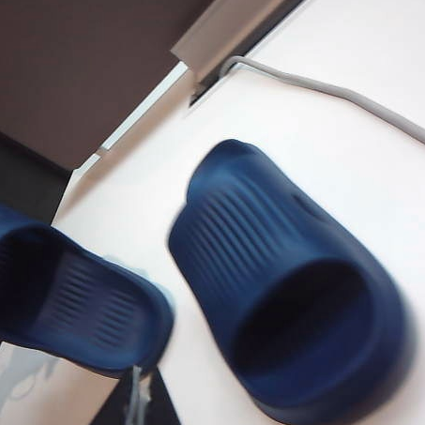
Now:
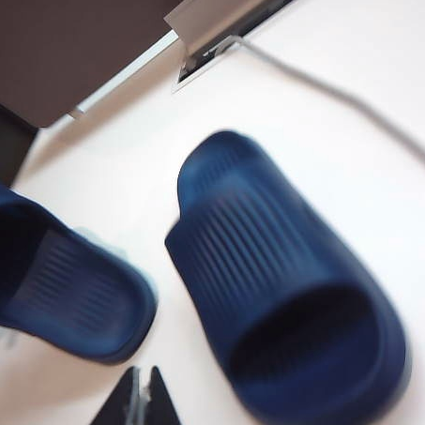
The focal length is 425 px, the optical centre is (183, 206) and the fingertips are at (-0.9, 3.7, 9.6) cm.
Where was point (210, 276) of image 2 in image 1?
[207, 271]
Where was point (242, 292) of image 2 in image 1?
[237, 282]
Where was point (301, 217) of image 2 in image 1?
[287, 201]
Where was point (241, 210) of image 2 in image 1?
[229, 203]
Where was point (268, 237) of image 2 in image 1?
[255, 224]
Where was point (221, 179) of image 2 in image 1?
[211, 178]
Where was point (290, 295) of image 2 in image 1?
[281, 277]
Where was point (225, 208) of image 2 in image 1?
[214, 203]
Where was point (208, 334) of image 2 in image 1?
[213, 332]
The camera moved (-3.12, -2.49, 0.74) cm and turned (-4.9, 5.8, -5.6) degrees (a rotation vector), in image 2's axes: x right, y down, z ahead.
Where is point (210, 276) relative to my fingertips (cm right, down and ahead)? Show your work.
Match in image 1: (207, 271)
Lens distortion: small
With the camera's turn undone = (207, 271) rotated by (4.9, -5.8, 5.6) degrees = (159, 234)
Disparity in x = 159 − 210 = -51 px
Pixels from centre = 159 − 183 = -24 px
Depth = (focal length × move right − pixels from centre × move ahead) ÷ disparity = (425 × (-3.12) − (-24) × 0.74) ÷ (-51) = (-1326 − (-17.76)) ÷ (-51) = -1308.24 ÷ (-51) = 25.7 cm
Right of the camera = (x − centre x) × depth ÷ focal length = (210 − 183) × 25.7 ÷ 425 = 1.6 cm
Down from the camera = (y − centre y) × depth ÷ focal length = (276 − 206) × 25.7 ÷ 425 = 4.2 cm
From the fingertips = (right, down, depth) − fingertips = (1.6, 4.2, 25.7) − (-0.9, 3.7, 9.6) = (2.5, 0.5, 16.1) cm
Between the fingers? no
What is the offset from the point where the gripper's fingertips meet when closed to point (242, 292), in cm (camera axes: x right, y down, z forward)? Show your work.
Match in image 1: (237, 282)
Lens distortion: small
With the camera's turn undone = (237, 282) rotated by (4.9, -5.8, 5.6) degrees = (188, 247)
Disparity in x = 188 − 242 = -54 px
Pixels from centre = 188 − 183 = 5 px
Depth = (focal length × move right − pixels from centre × move ahead) ÷ disparity = (425 × (-3.12) − 5 × 0.74) ÷ (-54) = (-1326 − 3.7) ÷ (-54) = -1329.7 ÷ (-54) = 24.6 cm
Right of the camera = (x − centre x) × depth ÷ focal length = (242 − 183) × 24.6 ÷ 425 = 3.4 cm
Down from the camera = (y − centre y) × depth ÷ focal length = (292 − 206) × 24.6 ÷ 425 = 5.0 cm
From the fingertips = (right, down, depth) − fingertips = (3.4, 5.0, 24.6) − (-0.9, 3.7, 9.6) = (4.3, 1.3, 15.0) cm
Between the fingers? no
